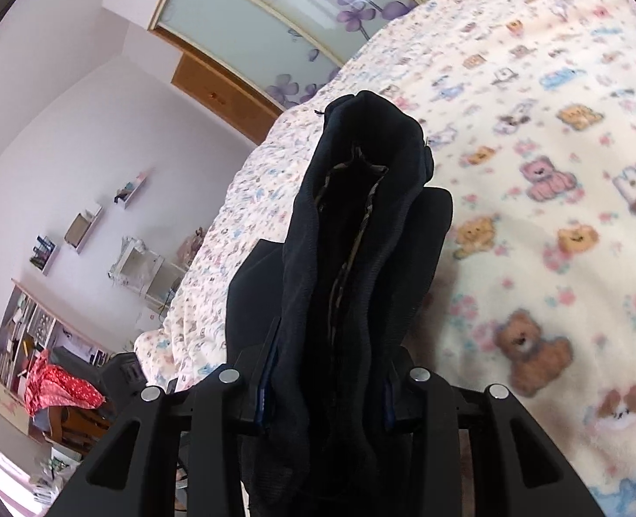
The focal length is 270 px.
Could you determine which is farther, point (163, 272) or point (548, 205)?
point (163, 272)

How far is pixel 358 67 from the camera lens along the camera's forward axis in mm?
788

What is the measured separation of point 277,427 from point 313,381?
0.071ft

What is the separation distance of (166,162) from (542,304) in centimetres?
317.5

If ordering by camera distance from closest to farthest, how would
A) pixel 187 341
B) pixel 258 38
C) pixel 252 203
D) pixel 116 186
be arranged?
1. pixel 187 341
2. pixel 252 203
3. pixel 258 38
4. pixel 116 186

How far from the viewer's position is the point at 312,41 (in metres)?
1.60

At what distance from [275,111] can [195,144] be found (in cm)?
119.2

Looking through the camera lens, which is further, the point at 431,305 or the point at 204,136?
the point at 204,136

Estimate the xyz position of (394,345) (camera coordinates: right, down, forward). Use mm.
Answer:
(28, 32, 91)

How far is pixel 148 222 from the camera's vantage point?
7.394 feet

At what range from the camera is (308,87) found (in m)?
2.00

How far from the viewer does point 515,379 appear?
0.267ft

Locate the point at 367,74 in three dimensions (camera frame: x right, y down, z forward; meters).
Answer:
(0.143, -0.549, 0.662)

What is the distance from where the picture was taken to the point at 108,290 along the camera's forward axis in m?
1.84

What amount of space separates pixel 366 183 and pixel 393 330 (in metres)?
0.06

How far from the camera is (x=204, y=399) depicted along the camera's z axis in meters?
0.07

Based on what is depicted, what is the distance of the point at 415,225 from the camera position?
109mm

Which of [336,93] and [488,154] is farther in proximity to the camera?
[336,93]

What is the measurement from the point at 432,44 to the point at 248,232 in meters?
0.58

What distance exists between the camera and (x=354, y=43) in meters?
1.55

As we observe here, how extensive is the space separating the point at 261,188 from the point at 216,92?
112.42 inches

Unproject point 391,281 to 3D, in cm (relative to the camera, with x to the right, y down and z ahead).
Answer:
(2.9, 0.9, 10.2)

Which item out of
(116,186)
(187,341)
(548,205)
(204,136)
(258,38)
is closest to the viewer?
(548,205)
